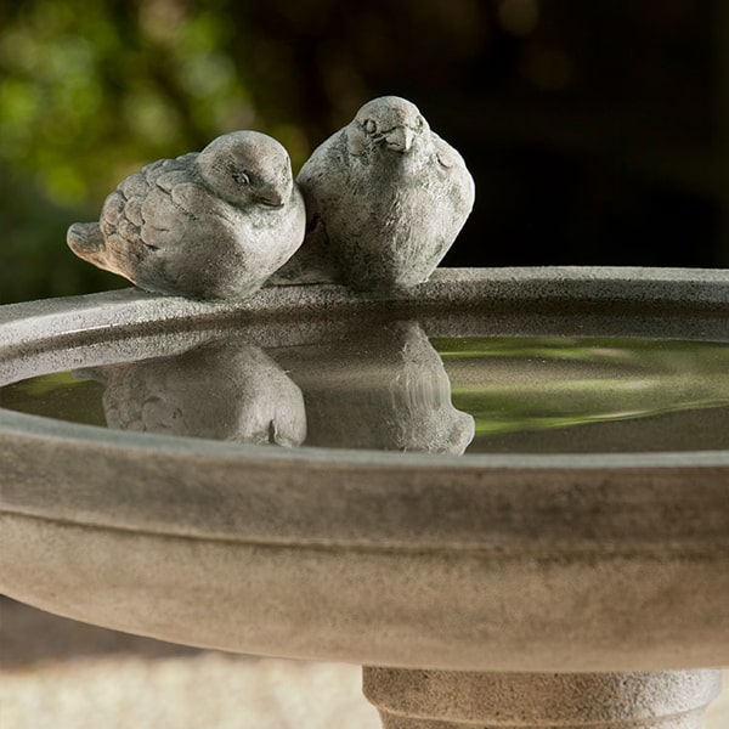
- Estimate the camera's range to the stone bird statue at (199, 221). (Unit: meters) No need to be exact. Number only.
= 1.2
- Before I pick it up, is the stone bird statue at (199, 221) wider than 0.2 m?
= no
